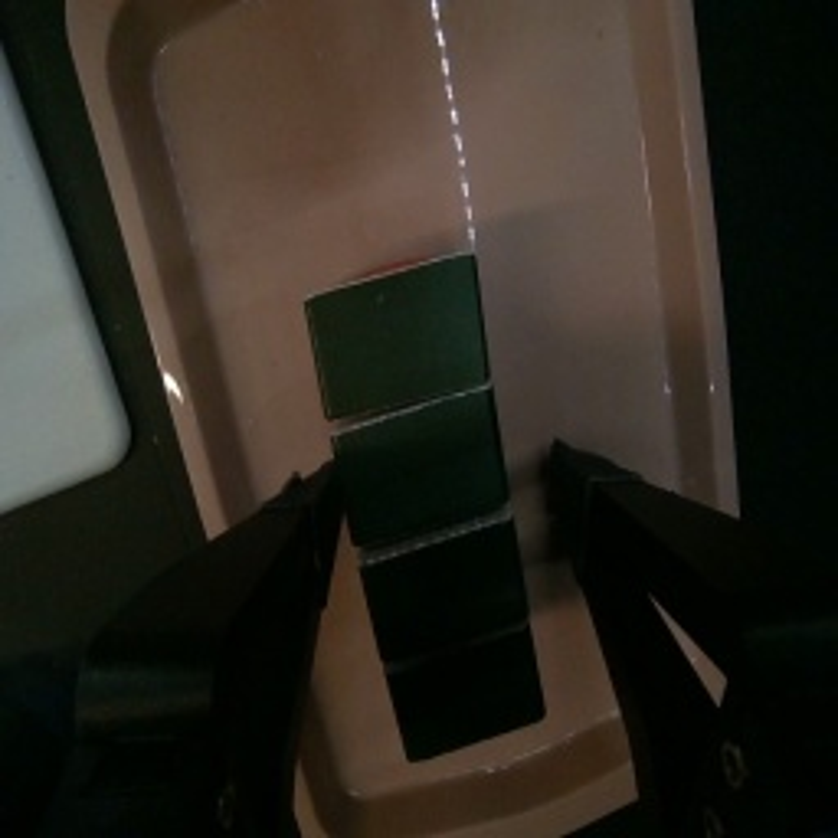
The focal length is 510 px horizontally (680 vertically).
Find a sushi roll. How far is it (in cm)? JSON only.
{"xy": [420, 492], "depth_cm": 12.0}
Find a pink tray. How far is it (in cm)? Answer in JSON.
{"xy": [289, 165], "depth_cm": 13.9}
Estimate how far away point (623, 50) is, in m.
0.14
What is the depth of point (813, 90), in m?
0.15
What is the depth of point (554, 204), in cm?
14.7
